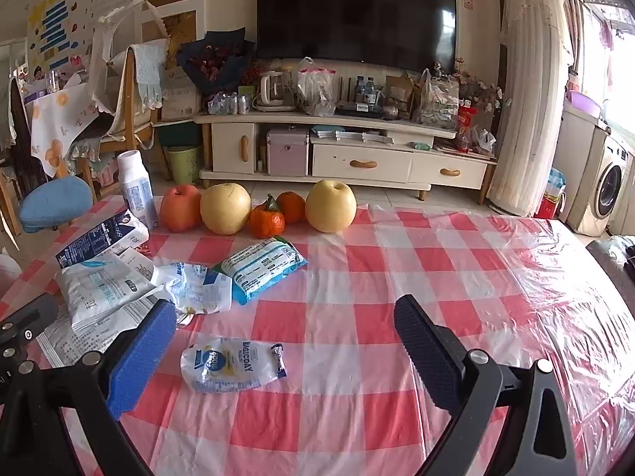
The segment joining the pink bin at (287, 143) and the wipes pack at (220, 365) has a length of 127cm.
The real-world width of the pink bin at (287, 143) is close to 21cm.
